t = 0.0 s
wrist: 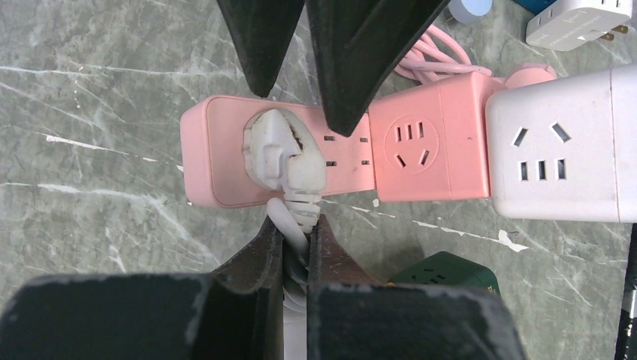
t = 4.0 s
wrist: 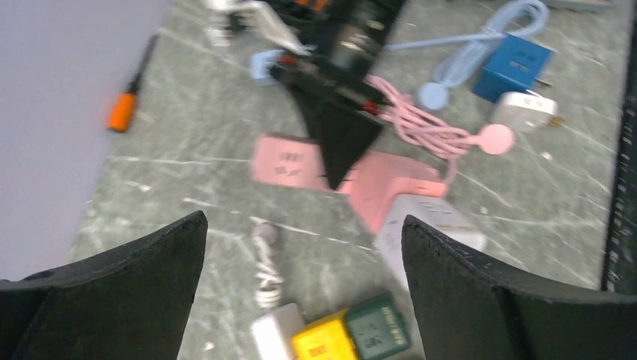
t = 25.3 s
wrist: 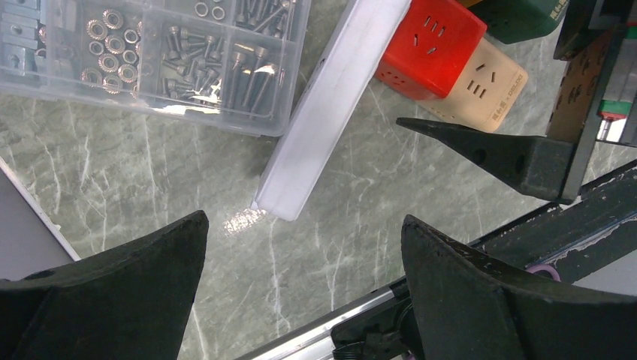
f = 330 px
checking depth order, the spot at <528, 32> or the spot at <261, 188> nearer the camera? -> Looks like the spot at <261, 188>.
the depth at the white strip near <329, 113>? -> Its depth is about 20.5 centimeters.
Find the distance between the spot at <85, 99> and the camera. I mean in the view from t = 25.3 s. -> I'd estimate 20.7 centimeters.
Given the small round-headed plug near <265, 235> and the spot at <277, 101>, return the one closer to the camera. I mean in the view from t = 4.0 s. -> The small round-headed plug near <265, 235> is the nearer one.
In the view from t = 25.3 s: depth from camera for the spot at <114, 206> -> Approximately 26.8 centimeters.
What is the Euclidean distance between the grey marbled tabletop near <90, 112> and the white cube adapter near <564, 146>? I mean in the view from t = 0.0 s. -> Looks like 32.9 centimeters.
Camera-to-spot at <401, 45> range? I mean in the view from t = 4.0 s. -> Its depth is about 47.8 centimeters.
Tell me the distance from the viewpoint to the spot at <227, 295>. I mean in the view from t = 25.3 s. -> It's about 31.3 centimeters away.
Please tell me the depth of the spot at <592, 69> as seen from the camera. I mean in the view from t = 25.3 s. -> That's 11.4 centimeters.
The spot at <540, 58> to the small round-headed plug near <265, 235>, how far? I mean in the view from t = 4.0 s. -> My estimate is 39.2 centimeters.
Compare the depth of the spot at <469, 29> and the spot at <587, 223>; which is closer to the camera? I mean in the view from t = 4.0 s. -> The spot at <587, 223> is the nearer one.
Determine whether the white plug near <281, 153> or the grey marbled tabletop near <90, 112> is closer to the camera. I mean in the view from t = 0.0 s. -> The white plug is closer.
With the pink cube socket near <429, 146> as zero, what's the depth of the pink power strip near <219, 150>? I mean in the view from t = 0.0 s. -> Around -3.3 centimeters, I think.
